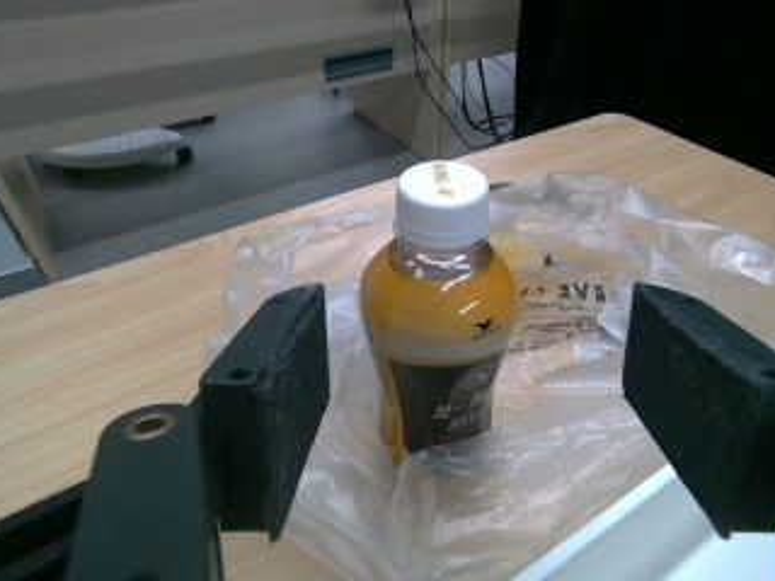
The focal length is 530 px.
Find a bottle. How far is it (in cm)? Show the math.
Location: (441, 328)
Edges: (365, 321), (515, 296)
Span in pixels = √((515 − 365)² + (321 − 296)²) = 152 px
True span ≈ 5.3 cm
Distance = focal length × true span ÷ span in pixels = 530 × 5.3 ÷ 152 = 18.5 cm
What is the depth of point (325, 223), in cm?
30.0
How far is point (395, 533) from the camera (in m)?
0.17
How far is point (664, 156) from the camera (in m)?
0.55
